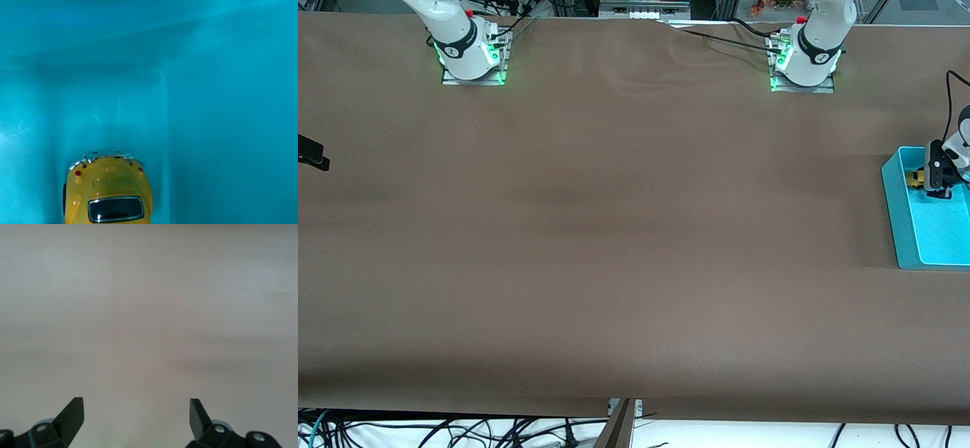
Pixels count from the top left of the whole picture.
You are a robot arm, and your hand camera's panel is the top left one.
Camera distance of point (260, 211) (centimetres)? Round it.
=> 12 centimetres
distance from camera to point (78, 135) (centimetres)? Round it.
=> 15 centimetres
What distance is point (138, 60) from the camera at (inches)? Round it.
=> 6 inches
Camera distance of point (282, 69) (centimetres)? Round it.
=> 10 centimetres
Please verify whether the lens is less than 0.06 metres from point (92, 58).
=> No
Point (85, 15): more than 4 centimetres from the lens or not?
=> Yes
